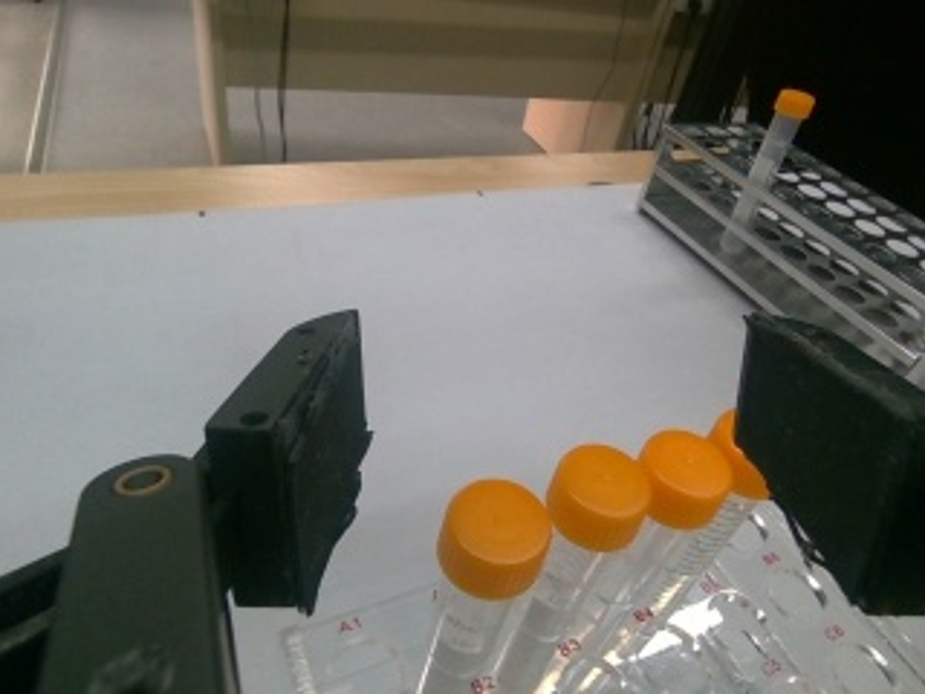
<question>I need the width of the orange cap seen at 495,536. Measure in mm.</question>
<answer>Roughly 20 mm.</answer>
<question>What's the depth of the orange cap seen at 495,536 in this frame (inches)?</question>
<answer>Roughly 4.6 in.</answer>
